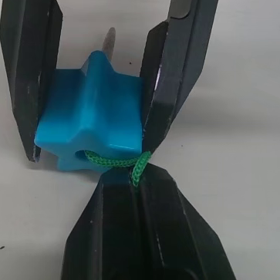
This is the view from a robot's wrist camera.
1. Give me the depth of point <34, 151>. Report lengths in centimetres. Number only.
9.2
2. If I'm looking through this camera, how far away is point <73, 177> (centimetres)? Number only.
10.0
3. Where along the depth axis is point <111, 167>, counting from the camera (centimetres)? Number only.
9.1
4. What's the range from the camera to point <261, 150> (centimetres)? Number only.
11.9
5. What is the distance between the camera and point <158, 72> (centimetres)? Number only.
8.8
6. how far between point <111, 167> and point <261, 150>
Report lengths in centimetres. Number only.
6.1
